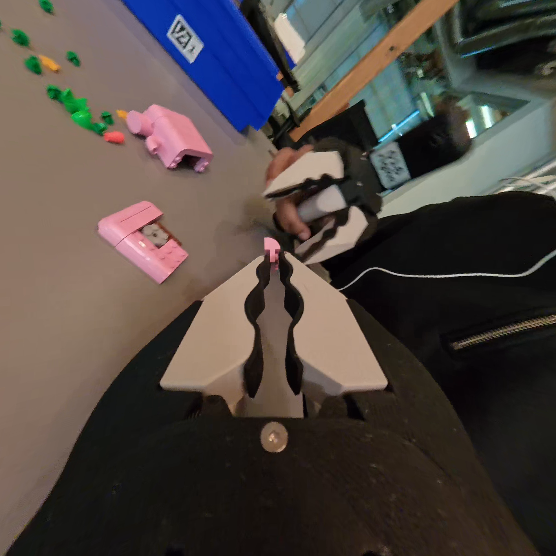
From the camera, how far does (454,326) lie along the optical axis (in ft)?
0.700

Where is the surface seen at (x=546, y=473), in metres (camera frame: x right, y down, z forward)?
(0.166, 0.121, 0.145)

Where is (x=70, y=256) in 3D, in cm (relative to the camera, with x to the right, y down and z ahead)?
(-10.5, -1.1, 11.8)

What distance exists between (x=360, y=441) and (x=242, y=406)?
12.1 centimetres

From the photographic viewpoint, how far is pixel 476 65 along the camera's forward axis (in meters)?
3.162

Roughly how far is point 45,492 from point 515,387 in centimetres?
26.7

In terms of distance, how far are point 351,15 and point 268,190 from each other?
22.438 ft

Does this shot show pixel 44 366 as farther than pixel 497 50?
No

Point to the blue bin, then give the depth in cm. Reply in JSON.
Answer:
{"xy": [216, 60], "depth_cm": 34.7}

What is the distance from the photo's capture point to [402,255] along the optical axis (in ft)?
0.942

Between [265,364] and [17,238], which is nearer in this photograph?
[17,238]

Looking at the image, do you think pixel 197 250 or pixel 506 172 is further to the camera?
pixel 506 172

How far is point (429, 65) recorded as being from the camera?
428.4 cm

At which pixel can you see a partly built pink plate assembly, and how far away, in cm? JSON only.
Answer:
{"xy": [141, 240], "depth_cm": 14.6}

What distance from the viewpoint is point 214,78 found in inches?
14.31

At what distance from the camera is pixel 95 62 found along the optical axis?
20.5cm

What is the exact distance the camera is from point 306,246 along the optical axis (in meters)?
0.224

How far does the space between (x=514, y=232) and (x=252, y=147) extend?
41.0 centimetres

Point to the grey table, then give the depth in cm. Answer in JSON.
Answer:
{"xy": [60, 301], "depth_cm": 10.6}

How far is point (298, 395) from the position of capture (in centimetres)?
19.9
